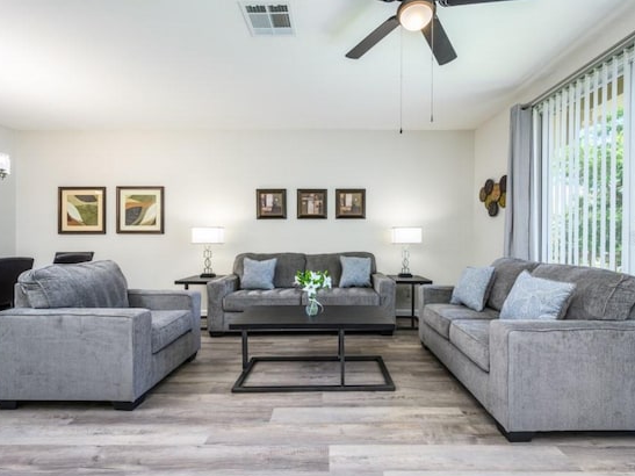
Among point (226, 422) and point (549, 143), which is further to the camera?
point (549, 143)

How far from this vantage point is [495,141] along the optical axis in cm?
431

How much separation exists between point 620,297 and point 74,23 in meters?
3.91

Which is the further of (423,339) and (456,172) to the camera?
(456,172)

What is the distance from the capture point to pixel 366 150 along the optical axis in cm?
494

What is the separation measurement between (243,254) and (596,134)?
386 centimetres

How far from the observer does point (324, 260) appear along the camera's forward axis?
4.66m

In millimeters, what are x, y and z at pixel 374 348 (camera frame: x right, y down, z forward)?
(564, 1094, 3519)

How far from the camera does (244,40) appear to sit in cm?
270

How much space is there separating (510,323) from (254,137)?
4.05 meters

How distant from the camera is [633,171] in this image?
236 cm

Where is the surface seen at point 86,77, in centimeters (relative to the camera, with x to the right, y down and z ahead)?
(-212, -148, 335)

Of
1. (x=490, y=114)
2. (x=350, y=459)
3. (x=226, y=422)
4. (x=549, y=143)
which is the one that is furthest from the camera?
(x=490, y=114)

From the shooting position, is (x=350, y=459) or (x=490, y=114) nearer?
(x=350, y=459)

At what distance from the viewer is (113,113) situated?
14.2 ft

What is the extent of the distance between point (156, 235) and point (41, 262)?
1636mm

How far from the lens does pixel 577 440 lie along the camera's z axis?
1877 millimetres

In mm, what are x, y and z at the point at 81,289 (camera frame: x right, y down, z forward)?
(-1672, 367, 2594)

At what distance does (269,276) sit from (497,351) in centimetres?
291

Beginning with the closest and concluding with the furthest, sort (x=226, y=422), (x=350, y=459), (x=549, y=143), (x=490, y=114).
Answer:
(x=350, y=459) < (x=226, y=422) < (x=549, y=143) < (x=490, y=114)

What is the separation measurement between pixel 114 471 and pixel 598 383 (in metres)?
2.44

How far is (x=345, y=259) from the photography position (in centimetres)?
453

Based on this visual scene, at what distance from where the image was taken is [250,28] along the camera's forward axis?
8.40 feet
